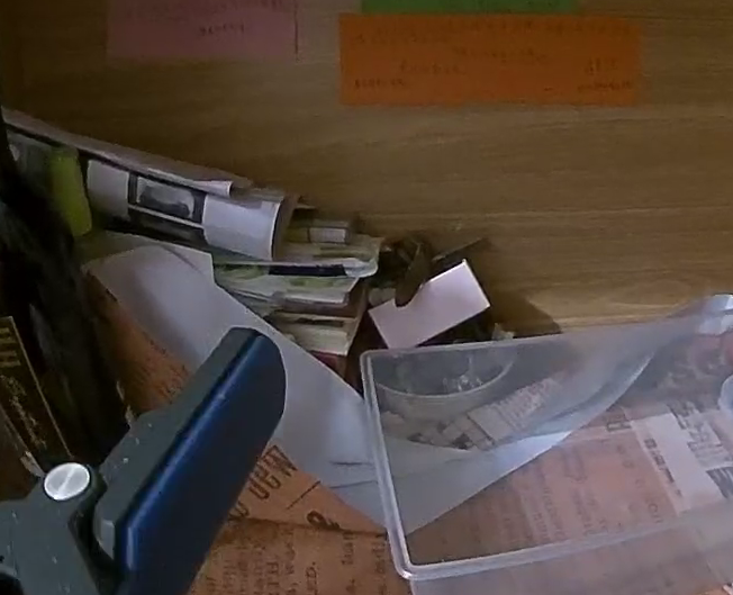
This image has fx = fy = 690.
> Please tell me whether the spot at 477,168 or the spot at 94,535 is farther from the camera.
The spot at 477,168, it's more distant.
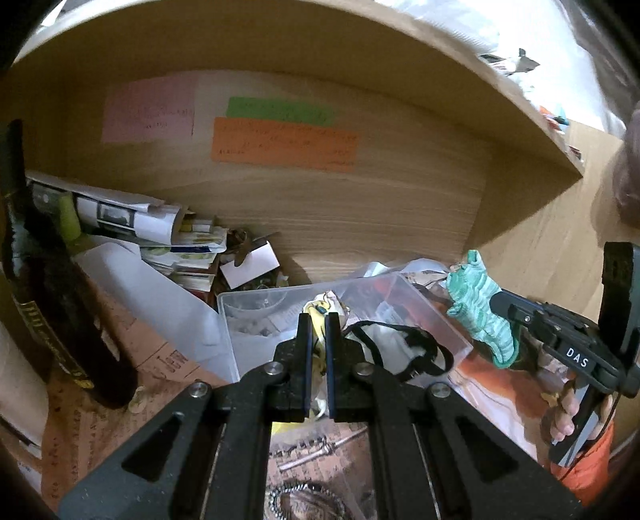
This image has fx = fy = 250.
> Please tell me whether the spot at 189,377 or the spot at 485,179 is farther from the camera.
The spot at 485,179, it's more distant.
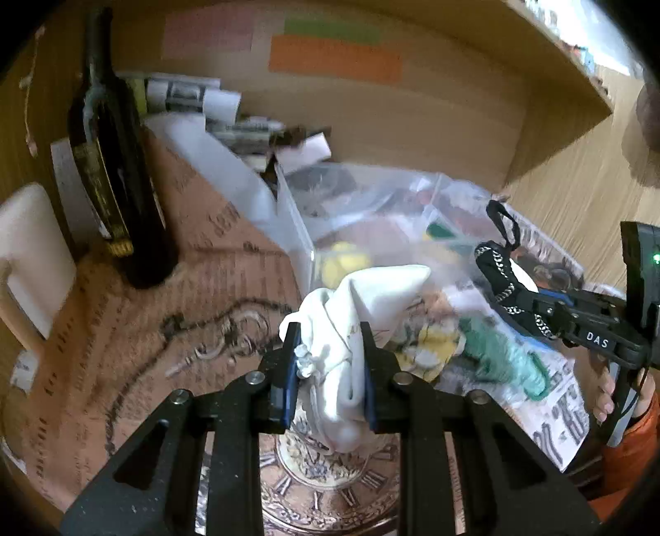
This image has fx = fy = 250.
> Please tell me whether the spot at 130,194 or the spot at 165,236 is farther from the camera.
The spot at 165,236, it's more distant.
